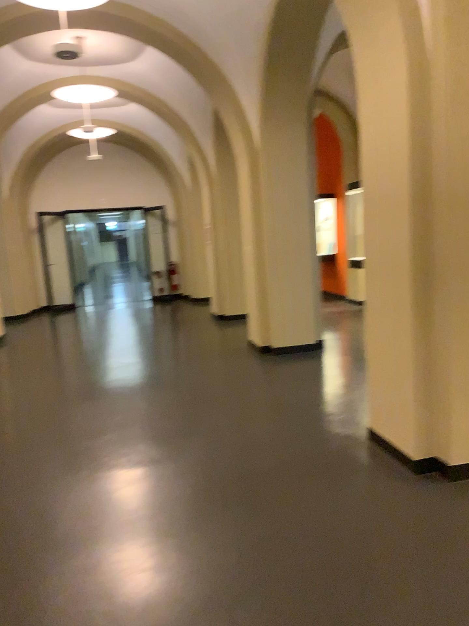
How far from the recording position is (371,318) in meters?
3.44

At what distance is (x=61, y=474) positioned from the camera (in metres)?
3.27

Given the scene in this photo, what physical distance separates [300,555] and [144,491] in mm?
1049

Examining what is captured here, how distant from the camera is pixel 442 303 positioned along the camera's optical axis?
263 centimetres

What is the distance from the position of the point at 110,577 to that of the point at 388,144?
2.64m

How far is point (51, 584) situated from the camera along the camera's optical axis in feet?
7.31

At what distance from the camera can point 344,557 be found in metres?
2.27

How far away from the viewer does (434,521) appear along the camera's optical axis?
8.14 feet

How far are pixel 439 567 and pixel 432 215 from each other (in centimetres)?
163

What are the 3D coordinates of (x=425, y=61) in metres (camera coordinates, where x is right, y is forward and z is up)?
(1.00, 2.71, 1.27)

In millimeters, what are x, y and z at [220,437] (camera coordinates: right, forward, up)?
(-96, 3688, -930)

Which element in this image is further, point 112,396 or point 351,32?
point 112,396

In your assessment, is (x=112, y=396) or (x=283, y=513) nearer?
(x=283, y=513)

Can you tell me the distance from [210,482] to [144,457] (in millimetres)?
604

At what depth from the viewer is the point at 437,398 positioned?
276 cm

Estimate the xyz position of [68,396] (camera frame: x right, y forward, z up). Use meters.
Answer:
(-1.53, 4.84, -0.84)

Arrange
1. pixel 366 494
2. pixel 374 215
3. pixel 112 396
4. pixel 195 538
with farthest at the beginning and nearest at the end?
pixel 112 396, pixel 374 215, pixel 366 494, pixel 195 538

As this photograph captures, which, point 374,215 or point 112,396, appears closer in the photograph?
point 374,215

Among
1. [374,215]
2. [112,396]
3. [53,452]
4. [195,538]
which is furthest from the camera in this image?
[112,396]

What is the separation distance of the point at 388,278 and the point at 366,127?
932 mm

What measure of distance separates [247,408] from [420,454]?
5.26ft

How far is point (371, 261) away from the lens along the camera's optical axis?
11.0 feet

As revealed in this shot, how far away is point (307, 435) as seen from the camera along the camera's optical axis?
11.9ft
